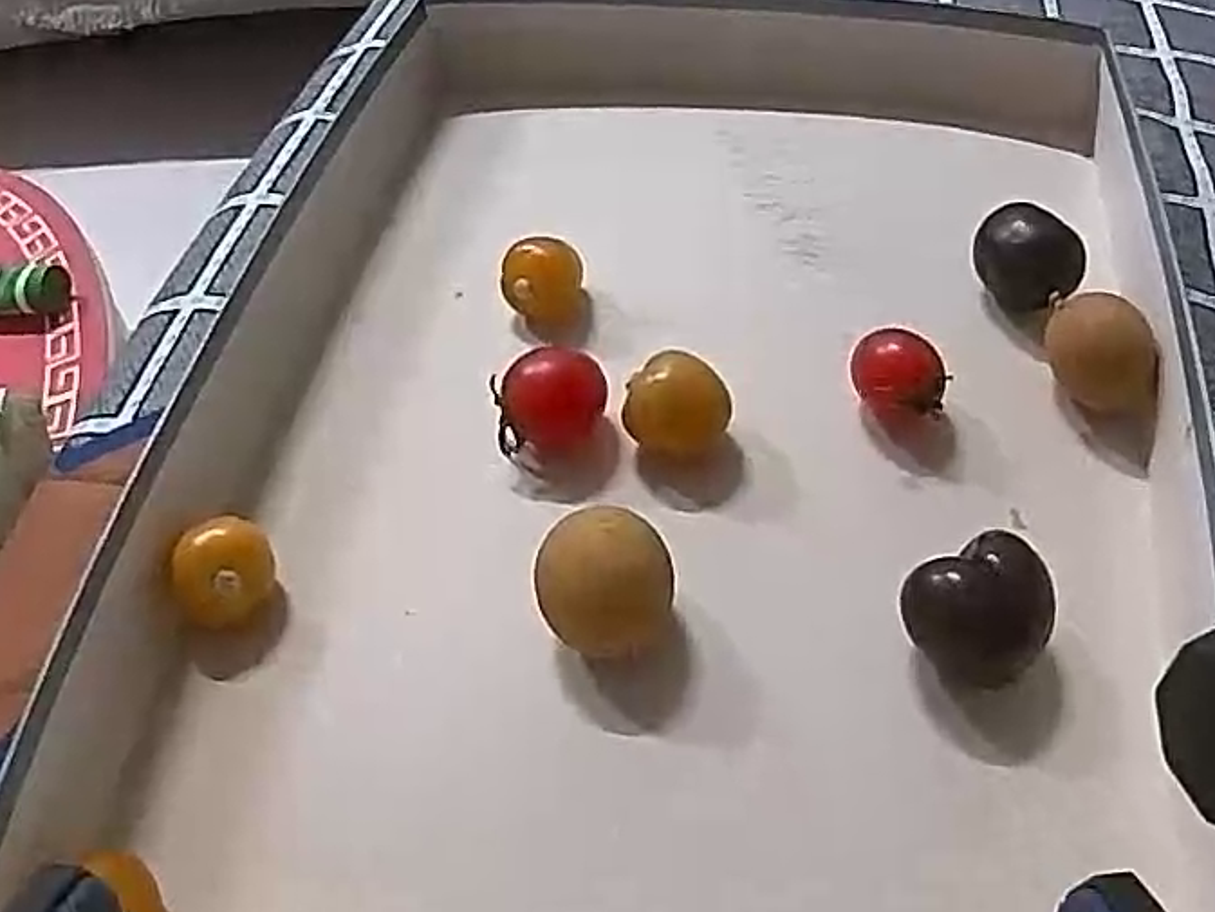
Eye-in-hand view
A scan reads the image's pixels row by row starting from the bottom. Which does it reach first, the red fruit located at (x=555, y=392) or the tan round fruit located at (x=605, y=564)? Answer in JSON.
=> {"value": "the tan round fruit"}
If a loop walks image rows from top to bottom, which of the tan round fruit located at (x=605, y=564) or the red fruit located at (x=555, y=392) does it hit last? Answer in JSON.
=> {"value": "the tan round fruit"}
